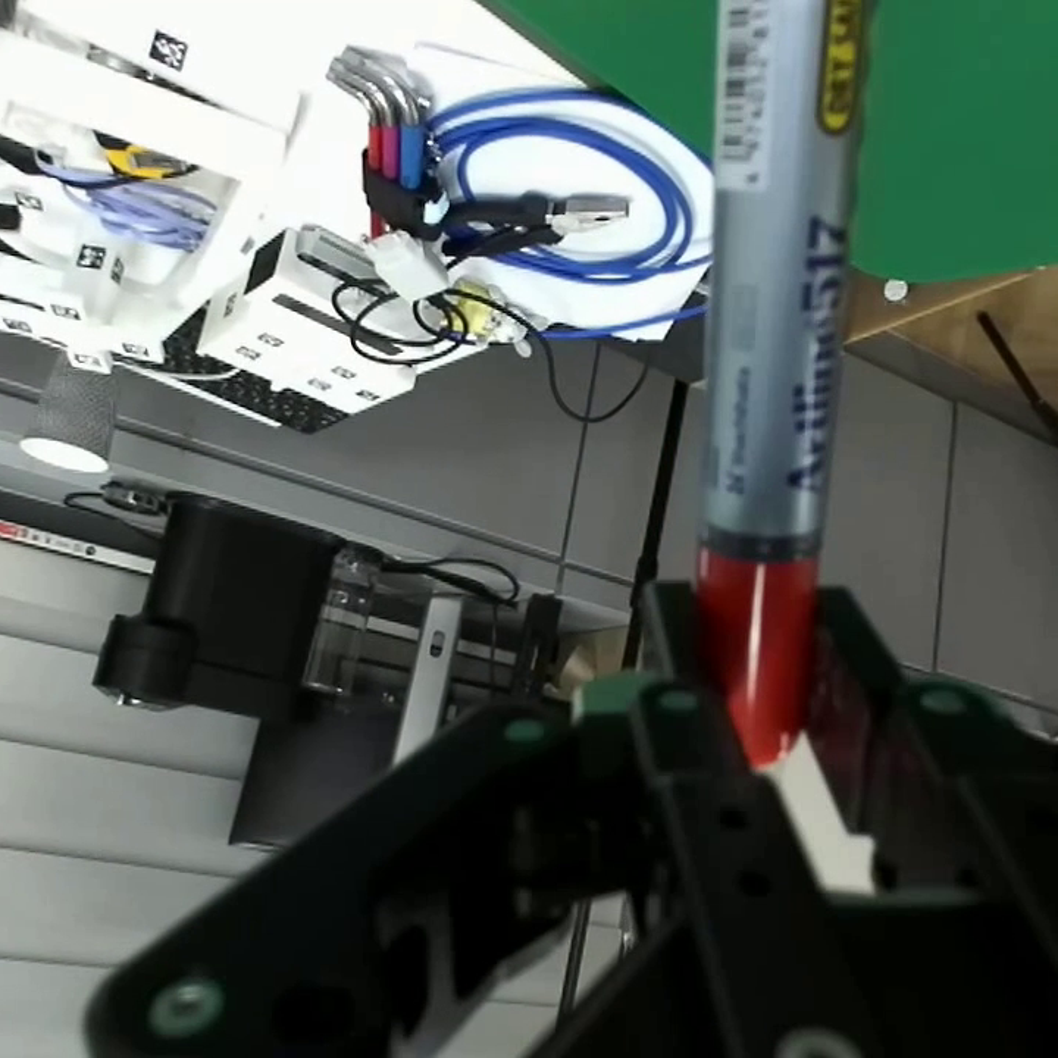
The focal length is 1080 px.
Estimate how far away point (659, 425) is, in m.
1.99
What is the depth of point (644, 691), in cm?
13.1
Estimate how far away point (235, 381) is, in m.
1.14
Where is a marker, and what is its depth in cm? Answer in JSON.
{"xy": [794, 41], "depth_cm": 12.2}
